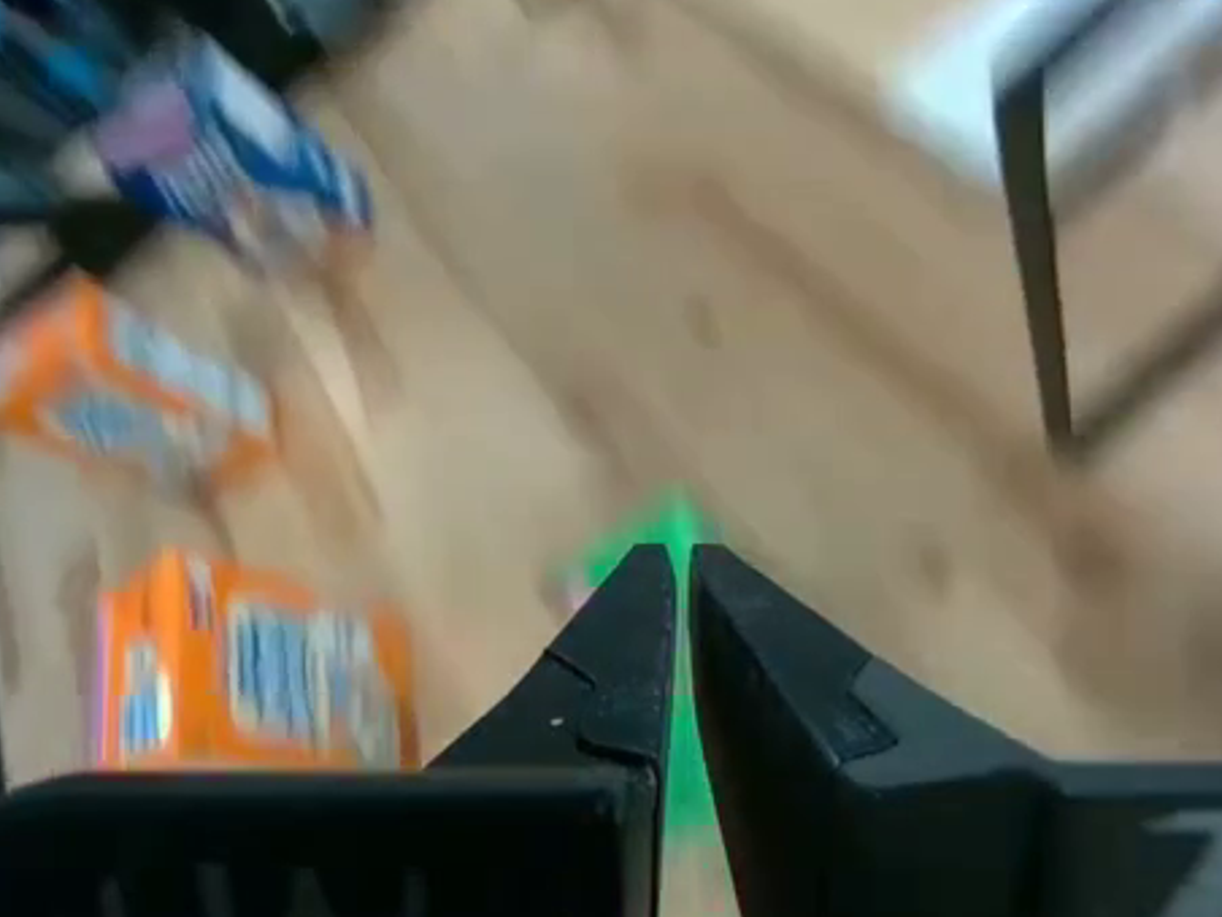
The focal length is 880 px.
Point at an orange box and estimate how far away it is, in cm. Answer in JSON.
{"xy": [252, 677], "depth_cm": 30.1}
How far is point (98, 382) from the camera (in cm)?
40.0
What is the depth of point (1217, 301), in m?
0.287
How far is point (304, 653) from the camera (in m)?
0.329
